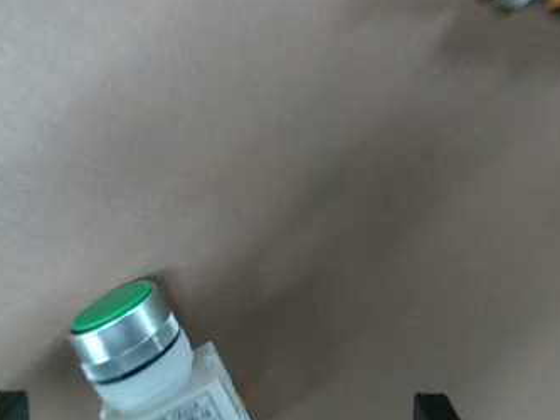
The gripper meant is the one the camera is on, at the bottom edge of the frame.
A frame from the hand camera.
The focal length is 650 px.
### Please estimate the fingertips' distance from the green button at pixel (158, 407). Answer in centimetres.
2.7

